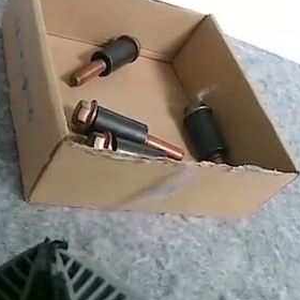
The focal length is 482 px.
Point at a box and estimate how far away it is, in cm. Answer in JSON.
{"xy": [60, 179], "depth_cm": 23.1}
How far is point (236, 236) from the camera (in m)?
0.296
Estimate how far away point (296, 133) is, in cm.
40.6
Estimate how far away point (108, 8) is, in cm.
33.4
